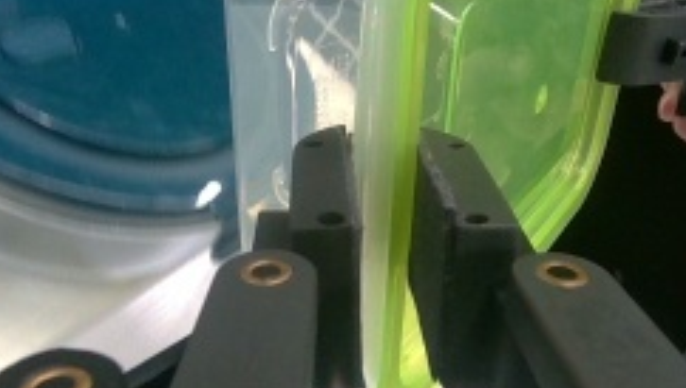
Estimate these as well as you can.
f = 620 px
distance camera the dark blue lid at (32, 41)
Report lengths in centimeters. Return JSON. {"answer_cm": 18.3}
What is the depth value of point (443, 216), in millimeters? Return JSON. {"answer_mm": 87}
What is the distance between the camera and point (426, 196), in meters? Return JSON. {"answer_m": 0.098}
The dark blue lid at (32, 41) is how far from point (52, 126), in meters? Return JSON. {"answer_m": 0.037}
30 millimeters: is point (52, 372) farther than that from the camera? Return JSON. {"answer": true}
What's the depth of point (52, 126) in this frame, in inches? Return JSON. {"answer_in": 6.5}
